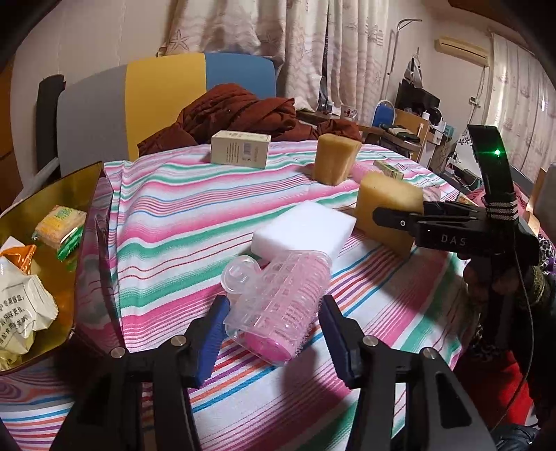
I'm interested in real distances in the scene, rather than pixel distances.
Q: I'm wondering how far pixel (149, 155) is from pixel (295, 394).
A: roughly 18.3 inches
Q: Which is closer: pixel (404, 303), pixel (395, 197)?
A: pixel (404, 303)
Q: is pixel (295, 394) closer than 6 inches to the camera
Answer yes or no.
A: yes
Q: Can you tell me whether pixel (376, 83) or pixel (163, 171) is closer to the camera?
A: pixel (163, 171)
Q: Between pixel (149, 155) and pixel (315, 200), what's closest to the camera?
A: pixel (315, 200)
